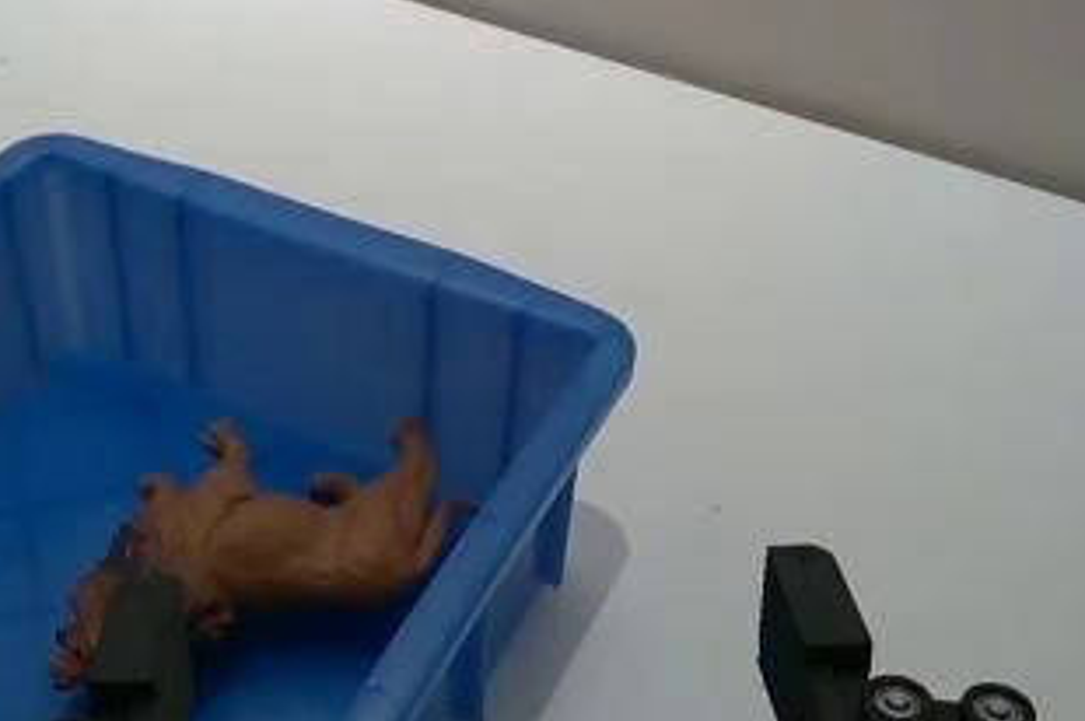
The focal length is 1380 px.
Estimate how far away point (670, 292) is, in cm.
45.3
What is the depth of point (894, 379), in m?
0.42
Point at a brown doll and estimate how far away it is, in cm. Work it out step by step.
Position in the image: (250, 547)
Endpoints: (100, 564), (432, 478)
Span in pixels = √((432 − 100)² + (564 − 478)²) = 343 px
Physical span ≈ 8.1 cm
Depth = focal length × physical span / span in pixels = 1380 × 8.1 / 343 = 32.6 cm
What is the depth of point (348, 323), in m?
0.35
